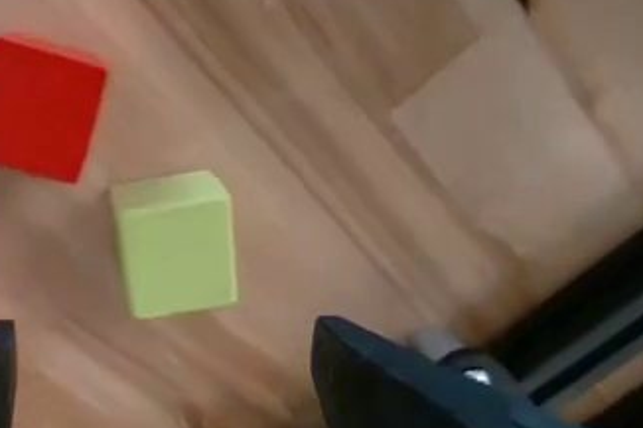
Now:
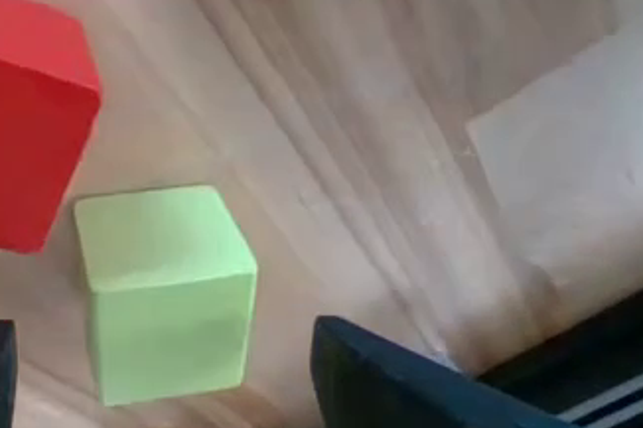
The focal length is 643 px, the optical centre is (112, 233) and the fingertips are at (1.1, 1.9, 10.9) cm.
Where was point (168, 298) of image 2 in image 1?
[170, 219]
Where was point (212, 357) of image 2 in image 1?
[211, 272]
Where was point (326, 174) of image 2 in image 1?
[292, 160]
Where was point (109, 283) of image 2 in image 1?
[128, 211]
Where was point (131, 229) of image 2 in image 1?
[147, 191]
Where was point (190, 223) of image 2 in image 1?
[188, 184]
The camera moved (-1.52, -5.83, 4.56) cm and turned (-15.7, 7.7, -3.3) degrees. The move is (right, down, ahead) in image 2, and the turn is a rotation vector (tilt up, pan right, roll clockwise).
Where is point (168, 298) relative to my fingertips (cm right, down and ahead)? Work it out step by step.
Same point in image 1: (170, 219)
Lens distortion: small
Without the rotation = (170, 219) rotated by (15.7, -7.7, 3.3) degrees = (90, 38)
Parallax in y = 38 − 298 = -260 px
Pixels from centre = 38 − 233 = -195 px
Depth = (focal length × move down − pixels from centre × move ahead) ÷ parallax = (643 × (-5.83) − (-195) × 4.56) ÷ (-260) = (-3748.69 − (-889.2)) ÷ (-260) = -2859.49 ÷ (-260) = 11.0 cm
Right of the camera = (x − centre x) × depth ÷ focal length = (168 − 112) × 11.0 ÷ 643 = 1.0 cm
Down from the camera = (y − centre y) × depth ÷ focal length = (298 − 233) × 11.0 ÷ 643 = 1.1 cm
From the fingertips = (right, down, depth) − fingertips = (1.0, 1.1, 11.0) − (1.1, 1.9, 10.9) = (-0.1, -0.8, 0.1) cm
Between the fingers? yes
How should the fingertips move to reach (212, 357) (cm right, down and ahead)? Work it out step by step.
Same point in image 1: (211, 272)
Lens distortion: small
Without the rotation = (211, 272) rotated by (15.7, -7.7, 3.3) degrees = (127, 97)
Parallax in y = 97 − 357 = -260 px
Pixels from centre = 97 − 233 = -136 px
Depth = (focal length × move down − pixels from centre × move ahead) ÷ parallax = (643 × (-5.83) − (-136) × 4.56) ÷ (-260) = (-3748.69 − (-620.16)) ÷ (-260) = -3128.53 ÷ (-260) = 12.0 cm
Right of the camera = (x − centre x) × depth ÷ focal length = (212 − 112) × 12.0 ÷ 643 = 1.9 cm
Down from the camera = (y − centre y) × depth ÷ focal length = (357 − 233) × 12.0 ÷ 643 = 2.3 cm
From the fingertips = (right, down, depth) − fingertips = (1.9, 2.3, 12.0) − (1.1, 1.9, 10.9) = (0.8, 0.4, 1.1) cm
Between the fingers? maybe
